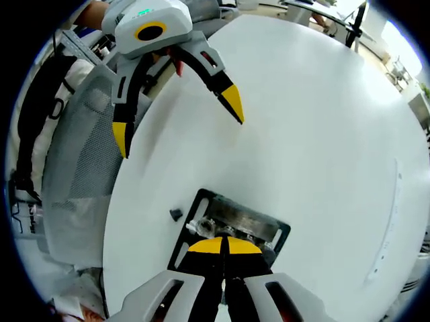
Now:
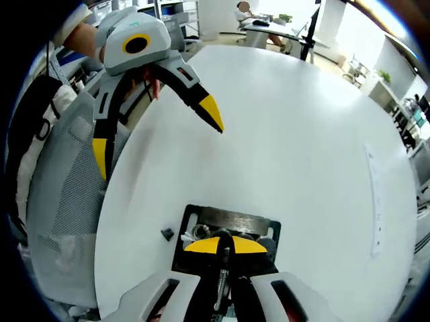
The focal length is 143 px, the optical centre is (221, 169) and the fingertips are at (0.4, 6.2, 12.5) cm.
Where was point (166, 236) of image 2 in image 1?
[174, 216]
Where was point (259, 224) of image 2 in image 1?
[266, 229]
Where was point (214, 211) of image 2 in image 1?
[224, 206]
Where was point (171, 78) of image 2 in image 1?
[194, 62]
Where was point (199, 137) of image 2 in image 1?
[221, 118]
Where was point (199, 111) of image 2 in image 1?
[221, 99]
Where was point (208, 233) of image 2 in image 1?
[213, 228]
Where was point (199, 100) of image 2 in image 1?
[222, 89]
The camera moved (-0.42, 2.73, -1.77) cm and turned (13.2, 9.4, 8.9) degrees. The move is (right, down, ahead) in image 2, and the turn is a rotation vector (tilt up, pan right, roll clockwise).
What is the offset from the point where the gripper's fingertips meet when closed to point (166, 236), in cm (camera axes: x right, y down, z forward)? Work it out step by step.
In image 1: (174, 216)
Lens distortion: too large to triangulate
Depth by eye ~ 17.0 cm
Right of the camera ~ -7.6 cm
Down from the camera ~ 9.1 cm
From the fingertips = (right, down, depth) - fingertips = (-7.6, 9.1, 17.0) - (0.4, 6.2, 12.5) = (-8.0, 2.9, 4.5) cm
Would the fingertips close on that exact spot? no
